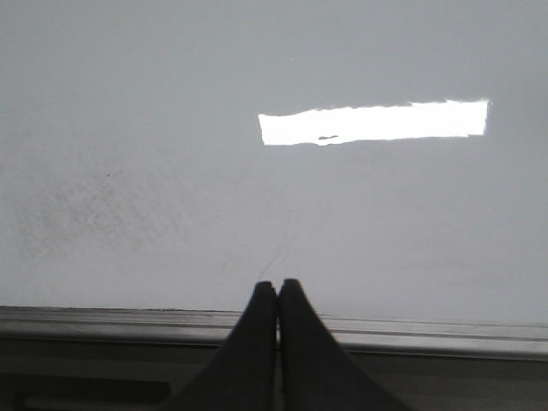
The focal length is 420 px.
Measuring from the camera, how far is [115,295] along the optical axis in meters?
0.309

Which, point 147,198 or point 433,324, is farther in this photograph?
point 147,198

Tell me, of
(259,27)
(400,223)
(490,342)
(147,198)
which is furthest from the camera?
(259,27)

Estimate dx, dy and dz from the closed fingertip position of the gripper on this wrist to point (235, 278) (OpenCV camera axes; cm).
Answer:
(-3.1, 2.7, 18.1)

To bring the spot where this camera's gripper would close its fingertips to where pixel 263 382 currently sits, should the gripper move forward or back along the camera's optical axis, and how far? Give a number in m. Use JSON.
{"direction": "back", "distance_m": 0.049}

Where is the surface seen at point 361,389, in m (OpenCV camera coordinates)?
(0.013, 0.030, 0.066)

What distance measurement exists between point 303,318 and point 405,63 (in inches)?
11.17

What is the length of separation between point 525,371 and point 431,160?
0.476 ft

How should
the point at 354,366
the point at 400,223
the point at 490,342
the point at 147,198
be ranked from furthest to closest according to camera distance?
the point at 147,198, the point at 400,223, the point at 490,342, the point at 354,366

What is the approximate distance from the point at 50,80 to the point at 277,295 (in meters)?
0.367

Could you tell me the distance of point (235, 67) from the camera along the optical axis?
351mm

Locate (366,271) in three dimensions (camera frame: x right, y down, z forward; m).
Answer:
(0.061, 0.051, 0.285)

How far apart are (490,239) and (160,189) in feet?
0.788

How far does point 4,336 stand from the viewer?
312 millimetres

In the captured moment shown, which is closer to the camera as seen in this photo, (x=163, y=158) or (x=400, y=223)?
(x=400, y=223)

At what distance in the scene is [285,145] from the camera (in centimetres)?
32.3

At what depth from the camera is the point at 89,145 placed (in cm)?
35.4

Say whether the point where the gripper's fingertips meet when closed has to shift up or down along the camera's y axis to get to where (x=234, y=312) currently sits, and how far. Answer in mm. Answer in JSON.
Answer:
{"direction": "down", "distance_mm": 48}

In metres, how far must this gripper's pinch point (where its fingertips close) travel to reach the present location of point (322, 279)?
0.175

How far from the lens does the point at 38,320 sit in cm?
30.9

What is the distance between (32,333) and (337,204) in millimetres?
239

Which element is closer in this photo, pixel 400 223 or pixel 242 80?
pixel 400 223

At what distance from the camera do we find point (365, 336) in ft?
0.883

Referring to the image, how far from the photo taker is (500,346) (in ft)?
0.832

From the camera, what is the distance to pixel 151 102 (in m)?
0.356

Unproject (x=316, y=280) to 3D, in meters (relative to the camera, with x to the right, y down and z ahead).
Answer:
(0.027, 0.058, 0.289)

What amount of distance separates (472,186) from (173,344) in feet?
0.782
